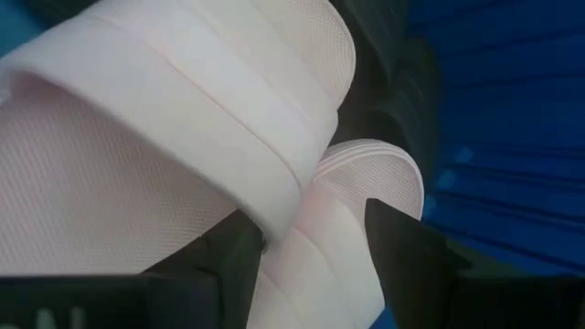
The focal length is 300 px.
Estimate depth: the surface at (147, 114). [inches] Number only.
3.3

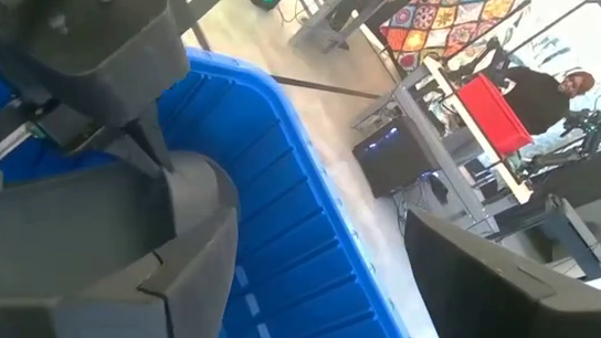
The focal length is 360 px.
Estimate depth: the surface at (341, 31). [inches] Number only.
139.0

